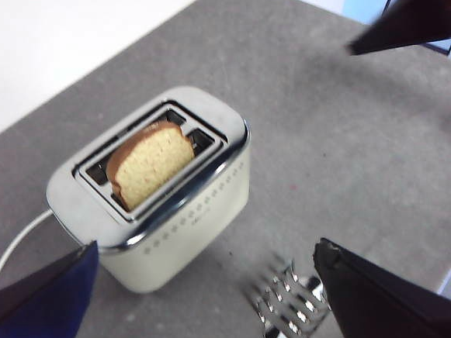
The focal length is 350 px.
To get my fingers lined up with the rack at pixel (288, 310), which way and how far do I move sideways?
11.1 centimetres to the right
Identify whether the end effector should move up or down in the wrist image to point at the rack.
down
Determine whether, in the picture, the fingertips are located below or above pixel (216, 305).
above
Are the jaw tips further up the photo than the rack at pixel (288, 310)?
yes
